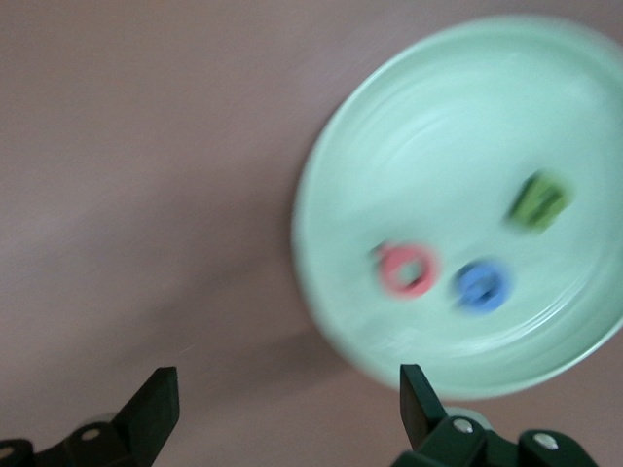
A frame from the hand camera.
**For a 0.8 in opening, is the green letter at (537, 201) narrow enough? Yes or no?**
no

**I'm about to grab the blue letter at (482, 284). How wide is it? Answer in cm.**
3.4 cm

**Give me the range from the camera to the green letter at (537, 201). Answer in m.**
0.213 m

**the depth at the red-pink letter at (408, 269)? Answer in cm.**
22.0 cm

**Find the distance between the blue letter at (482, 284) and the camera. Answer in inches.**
8.8 in

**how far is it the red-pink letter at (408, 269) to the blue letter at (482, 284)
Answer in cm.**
4.6 cm

